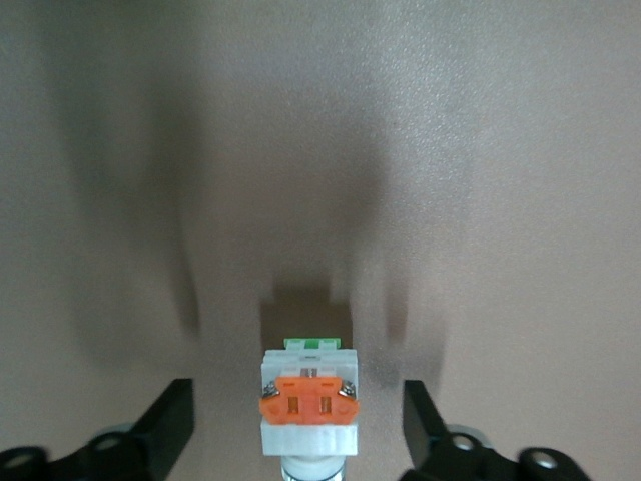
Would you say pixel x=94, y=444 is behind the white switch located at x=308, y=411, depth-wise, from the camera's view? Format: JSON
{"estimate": false}
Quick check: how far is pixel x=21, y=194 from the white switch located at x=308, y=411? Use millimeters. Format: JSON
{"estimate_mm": 139}
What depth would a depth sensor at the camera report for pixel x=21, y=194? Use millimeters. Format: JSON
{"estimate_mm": 151}
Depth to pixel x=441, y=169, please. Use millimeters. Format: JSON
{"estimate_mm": 143}
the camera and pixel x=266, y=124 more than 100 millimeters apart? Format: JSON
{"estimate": true}
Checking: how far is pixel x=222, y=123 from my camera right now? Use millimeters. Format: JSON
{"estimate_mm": 141}
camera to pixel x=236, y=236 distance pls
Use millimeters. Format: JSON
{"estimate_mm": 153}
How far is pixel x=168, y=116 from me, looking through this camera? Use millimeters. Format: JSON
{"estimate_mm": 141}
